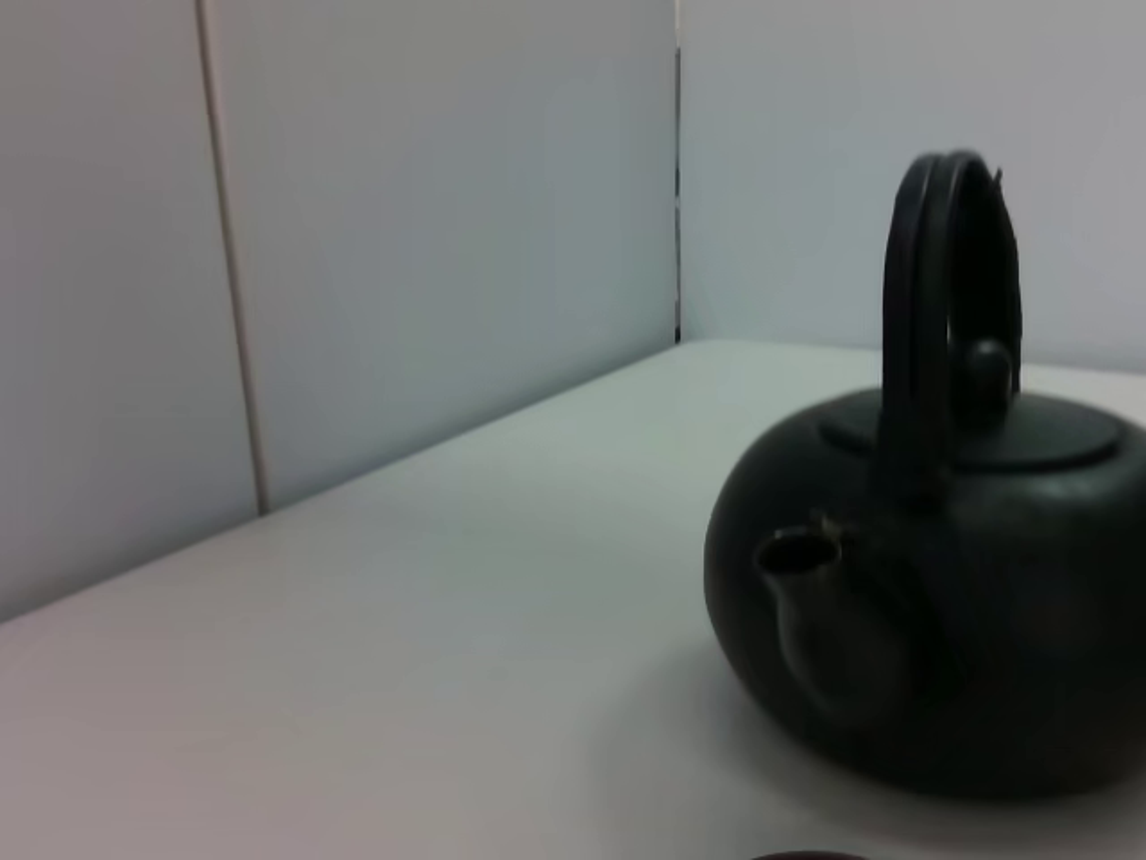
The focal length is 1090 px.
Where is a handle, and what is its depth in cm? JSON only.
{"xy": [957, 196], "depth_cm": 25.7}
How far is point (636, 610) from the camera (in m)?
0.383
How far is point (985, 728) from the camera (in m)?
0.245
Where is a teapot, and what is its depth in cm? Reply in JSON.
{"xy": [924, 572], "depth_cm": 24.0}
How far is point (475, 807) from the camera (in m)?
0.281
